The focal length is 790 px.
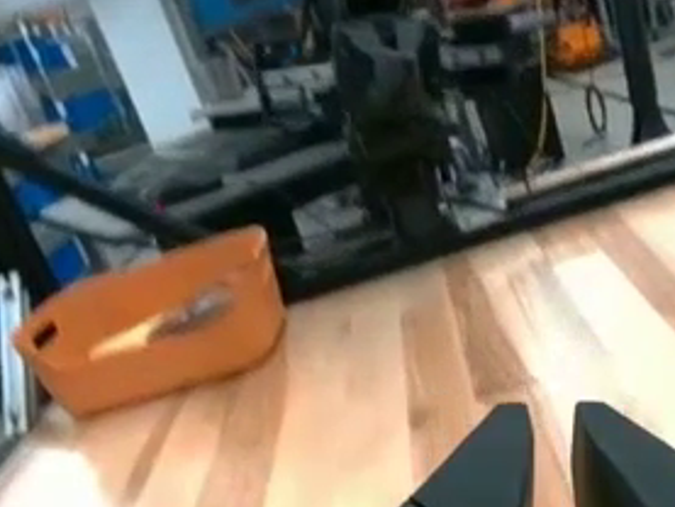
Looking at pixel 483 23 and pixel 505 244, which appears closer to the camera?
pixel 483 23

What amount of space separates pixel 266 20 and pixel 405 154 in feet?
2.635

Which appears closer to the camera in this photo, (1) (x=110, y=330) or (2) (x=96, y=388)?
(2) (x=96, y=388)

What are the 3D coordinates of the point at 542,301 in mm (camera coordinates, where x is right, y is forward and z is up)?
(154, 578, -35)

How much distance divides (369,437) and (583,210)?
0.369 meters

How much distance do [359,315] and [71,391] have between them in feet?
0.768

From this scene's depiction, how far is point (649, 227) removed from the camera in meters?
0.642

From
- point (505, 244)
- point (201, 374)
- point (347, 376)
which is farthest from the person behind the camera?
point (505, 244)

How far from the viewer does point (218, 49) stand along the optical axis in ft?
5.187

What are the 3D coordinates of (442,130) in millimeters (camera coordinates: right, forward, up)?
(96, 711, 110)

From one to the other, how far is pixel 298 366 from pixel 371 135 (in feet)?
0.707

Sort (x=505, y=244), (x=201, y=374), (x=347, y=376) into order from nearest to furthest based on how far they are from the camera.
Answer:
(x=347, y=376)
(x=201, y=374)
(x=505, y=244)

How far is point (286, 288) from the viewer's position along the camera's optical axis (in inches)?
30.60

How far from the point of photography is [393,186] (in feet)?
2.427

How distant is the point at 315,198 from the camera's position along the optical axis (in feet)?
3.657

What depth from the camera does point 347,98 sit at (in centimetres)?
56.9

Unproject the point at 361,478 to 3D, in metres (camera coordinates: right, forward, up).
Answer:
(0.015, 0.439, -0.126)

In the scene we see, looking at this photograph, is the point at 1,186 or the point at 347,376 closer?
the point at 347,376

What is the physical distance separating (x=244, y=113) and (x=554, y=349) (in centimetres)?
102.1

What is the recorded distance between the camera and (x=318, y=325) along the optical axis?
0.702 meters

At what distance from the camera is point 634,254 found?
603mm

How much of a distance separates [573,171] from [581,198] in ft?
0.326

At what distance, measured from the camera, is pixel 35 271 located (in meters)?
0.778
